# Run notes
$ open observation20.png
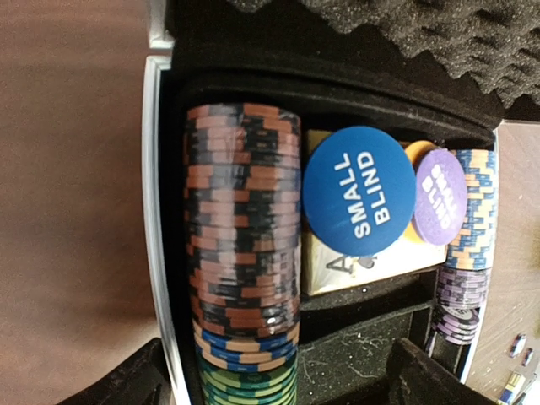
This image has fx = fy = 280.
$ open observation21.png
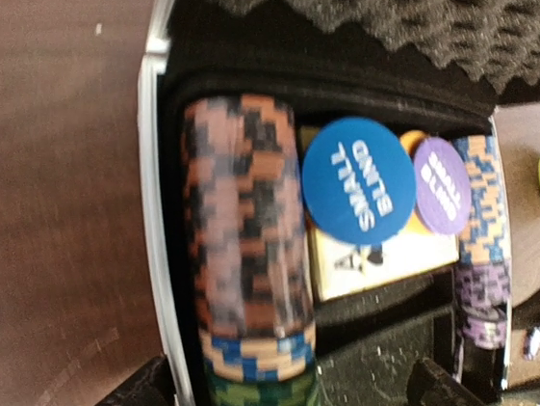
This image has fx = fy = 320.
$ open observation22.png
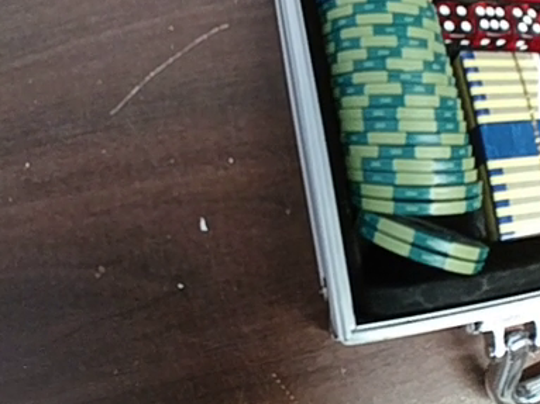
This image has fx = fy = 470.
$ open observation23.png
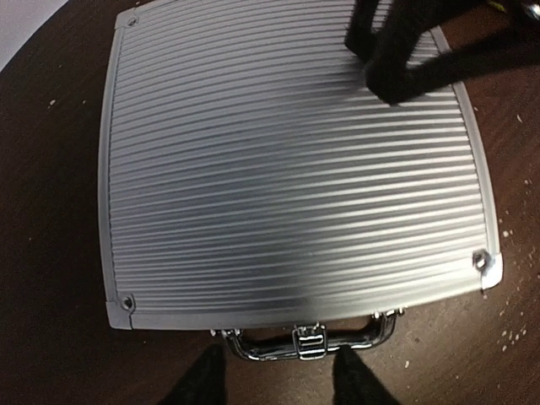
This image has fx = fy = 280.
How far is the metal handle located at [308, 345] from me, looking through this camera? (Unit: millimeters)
Close to 165 millimetres.
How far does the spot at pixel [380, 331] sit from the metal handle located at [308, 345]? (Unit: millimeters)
Just about 49 millimetres.
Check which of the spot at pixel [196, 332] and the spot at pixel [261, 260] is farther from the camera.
Probably the spot at pixel [196, 332].
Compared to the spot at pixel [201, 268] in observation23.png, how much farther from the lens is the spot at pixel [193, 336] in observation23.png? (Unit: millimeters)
Estimated 60 millimetres.
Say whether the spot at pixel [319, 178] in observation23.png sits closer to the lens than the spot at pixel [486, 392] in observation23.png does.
yes
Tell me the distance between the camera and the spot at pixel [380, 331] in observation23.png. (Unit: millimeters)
168 millimetres from the camera.
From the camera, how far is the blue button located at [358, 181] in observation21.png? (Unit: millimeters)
The blue button located at [358, 181] in observation21.png sits about 109 millimetres away.
